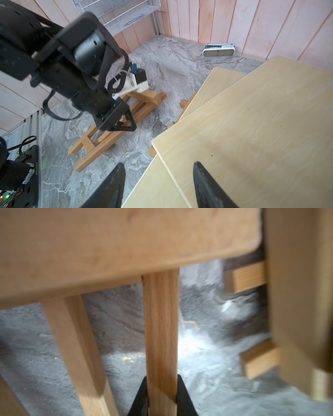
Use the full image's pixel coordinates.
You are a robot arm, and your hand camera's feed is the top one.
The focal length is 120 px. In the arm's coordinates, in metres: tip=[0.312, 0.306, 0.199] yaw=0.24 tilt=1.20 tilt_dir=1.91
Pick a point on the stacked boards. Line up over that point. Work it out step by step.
Stacked boards: pixel (252, 144)
Going straight down, the gripper lands at: (178, 188)
Error right in the picture ≈ 0.129 m
Error up in the picture ≈ 0.057 m
Picture right, in the arm's axes = (cos(yaw), sin(yaw)) = (cos(0.24), sin(0.24)) = (0.971, 0.238)
Picture up, in the arm's axes = (-sin(yaw), cos(yaw)) = (-0.238, 0.971)
Move = error right × picture right + error up × picture up = 0.129 × (0.971, 0.238) + 0.057 × (-0.238, 0.971) = (0.112, 0.086) m
Goal = tip + move = (0.312, 0.306) + (0.112, 0.086) = (0.424, 0.392) m
Length of the move = √(0.112² + 0.086²) = 0.141 m
Lined up already (within 0.02 m)? 0.141 ≥ 0.02, so no
